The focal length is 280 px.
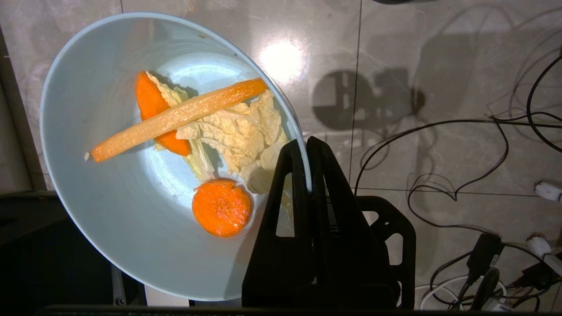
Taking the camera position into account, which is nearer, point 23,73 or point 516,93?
point 516,93

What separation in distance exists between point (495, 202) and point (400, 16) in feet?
1.811

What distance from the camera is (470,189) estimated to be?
75.0 centimetres

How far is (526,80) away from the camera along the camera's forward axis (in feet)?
2.166

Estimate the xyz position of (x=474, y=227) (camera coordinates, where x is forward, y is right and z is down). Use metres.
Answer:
(0.780, 0.538, 0.187)

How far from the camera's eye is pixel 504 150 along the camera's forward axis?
0.710 meters

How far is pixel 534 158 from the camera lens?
2.320 ft

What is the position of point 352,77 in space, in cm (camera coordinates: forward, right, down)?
(70.9, 17.8, -20.9)

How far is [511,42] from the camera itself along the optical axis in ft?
2.106

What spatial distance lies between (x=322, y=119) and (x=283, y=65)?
0.560 feet

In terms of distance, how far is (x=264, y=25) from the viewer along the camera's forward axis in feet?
2.295

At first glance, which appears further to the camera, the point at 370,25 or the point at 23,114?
the point at 23,114

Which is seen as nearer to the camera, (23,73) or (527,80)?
(527,80)

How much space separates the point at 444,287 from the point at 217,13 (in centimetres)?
101.4

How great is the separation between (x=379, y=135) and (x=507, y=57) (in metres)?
0.337

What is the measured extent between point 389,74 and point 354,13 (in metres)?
0.170

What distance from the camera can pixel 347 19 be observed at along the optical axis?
26.49 inches

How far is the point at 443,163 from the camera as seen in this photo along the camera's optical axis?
2.430 feet

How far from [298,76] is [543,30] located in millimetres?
559

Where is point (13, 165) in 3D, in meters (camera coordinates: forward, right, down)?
(0.877, -0.842, 0.015)

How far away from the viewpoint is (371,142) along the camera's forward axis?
749 millimetres
